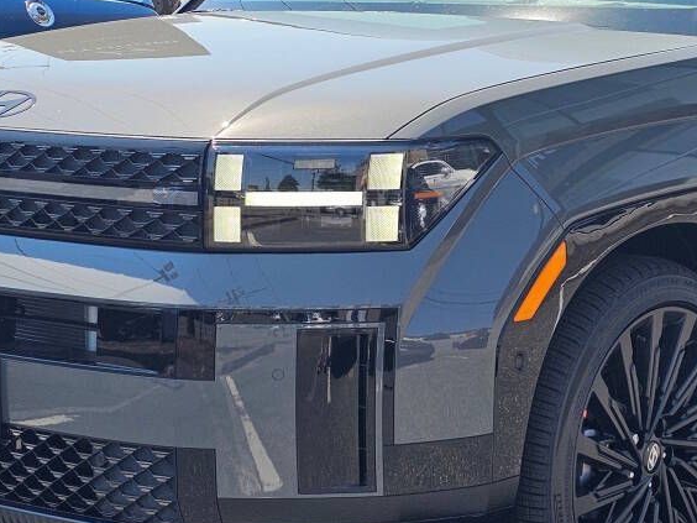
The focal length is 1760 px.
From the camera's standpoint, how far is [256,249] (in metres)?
3.14

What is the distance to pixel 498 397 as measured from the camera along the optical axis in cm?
320

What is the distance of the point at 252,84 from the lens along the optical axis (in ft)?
11.2

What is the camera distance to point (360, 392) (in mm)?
3115

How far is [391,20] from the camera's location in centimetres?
419

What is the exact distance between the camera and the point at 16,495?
3.39 m

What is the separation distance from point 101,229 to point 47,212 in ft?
0.42

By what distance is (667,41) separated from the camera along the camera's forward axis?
3828mm

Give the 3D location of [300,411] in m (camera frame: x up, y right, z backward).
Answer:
(-0.26, -0.08, -3.12)

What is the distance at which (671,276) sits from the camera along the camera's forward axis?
354 cm

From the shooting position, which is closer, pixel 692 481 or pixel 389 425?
pixel 389 425

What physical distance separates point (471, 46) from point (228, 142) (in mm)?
805

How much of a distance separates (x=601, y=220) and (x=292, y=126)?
63 cm

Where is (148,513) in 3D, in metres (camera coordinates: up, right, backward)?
(-0.45, -0.36, -3.24)

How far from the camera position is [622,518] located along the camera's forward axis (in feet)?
11.7

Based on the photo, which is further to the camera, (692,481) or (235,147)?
(692,481)

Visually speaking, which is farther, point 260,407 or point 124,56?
point 124,56

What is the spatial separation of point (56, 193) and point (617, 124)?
108cm

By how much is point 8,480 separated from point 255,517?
518mm

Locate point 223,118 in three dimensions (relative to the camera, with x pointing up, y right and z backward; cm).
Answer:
(26, -23, -323)

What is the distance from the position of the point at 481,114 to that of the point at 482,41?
0.64 m
